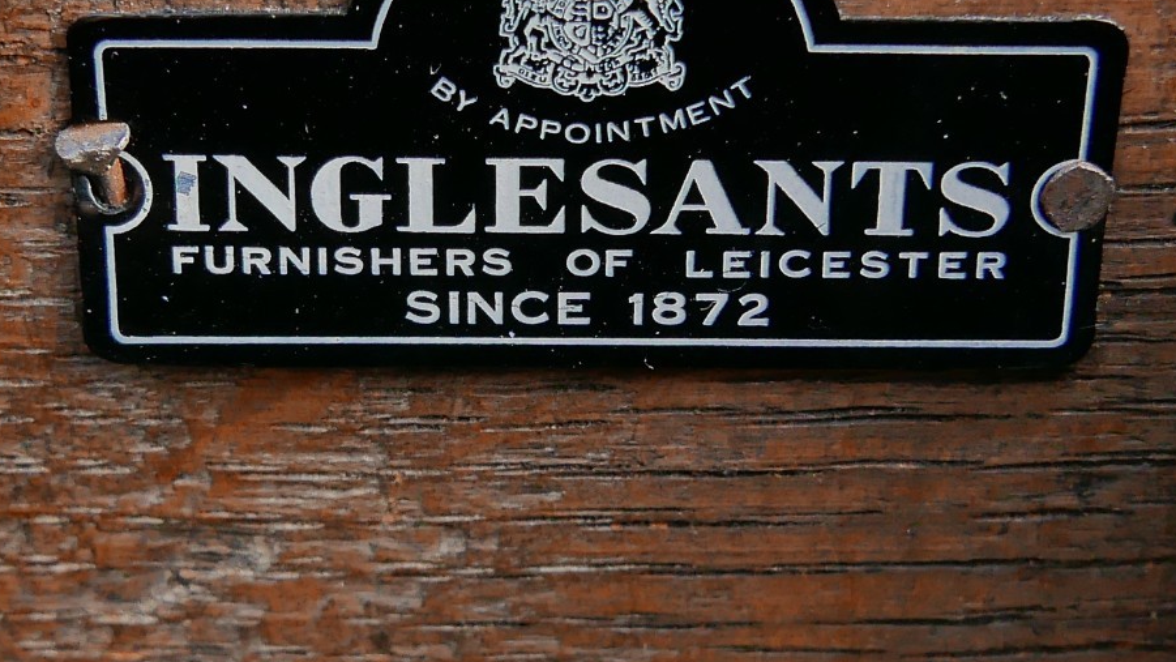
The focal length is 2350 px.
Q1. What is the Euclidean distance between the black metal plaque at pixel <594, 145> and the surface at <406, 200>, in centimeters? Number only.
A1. 0.9

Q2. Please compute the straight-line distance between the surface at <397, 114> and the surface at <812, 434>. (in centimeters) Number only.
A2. 2.4

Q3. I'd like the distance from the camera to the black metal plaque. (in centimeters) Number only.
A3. 10.1

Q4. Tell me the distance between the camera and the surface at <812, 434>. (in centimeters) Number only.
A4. 10.7

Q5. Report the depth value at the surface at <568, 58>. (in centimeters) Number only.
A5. 9.9

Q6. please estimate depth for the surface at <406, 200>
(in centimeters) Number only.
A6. 10.1

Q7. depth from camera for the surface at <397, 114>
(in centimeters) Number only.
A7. 10.0

